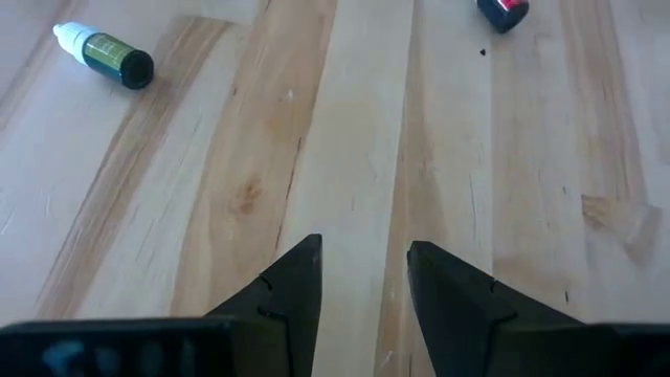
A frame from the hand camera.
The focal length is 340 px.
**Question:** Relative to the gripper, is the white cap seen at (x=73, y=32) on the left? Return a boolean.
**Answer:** true

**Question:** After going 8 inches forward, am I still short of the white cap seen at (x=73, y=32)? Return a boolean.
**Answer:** false

